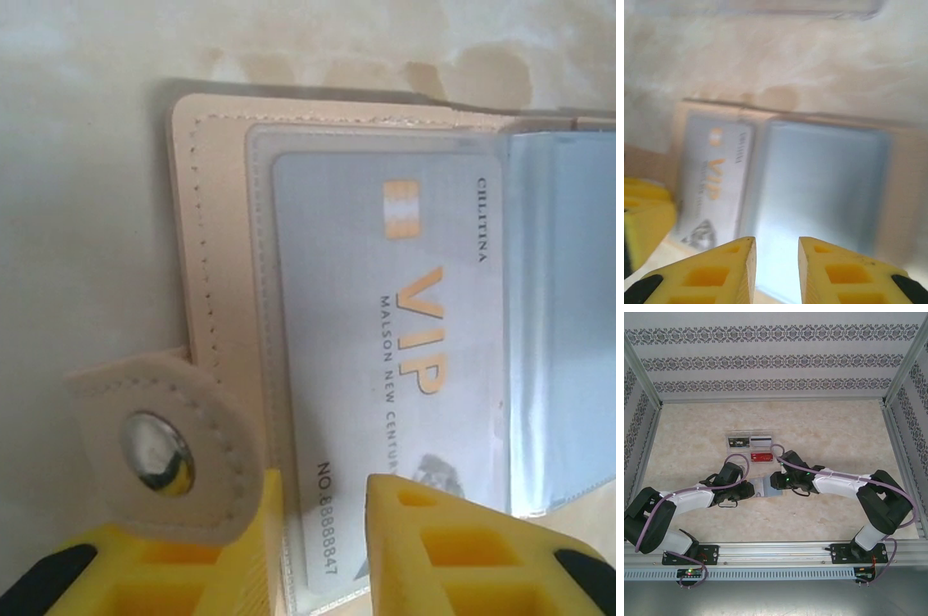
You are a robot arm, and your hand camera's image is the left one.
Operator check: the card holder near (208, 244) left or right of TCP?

left

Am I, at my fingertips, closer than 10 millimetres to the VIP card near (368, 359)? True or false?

False

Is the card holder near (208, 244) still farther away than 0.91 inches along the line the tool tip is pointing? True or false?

False

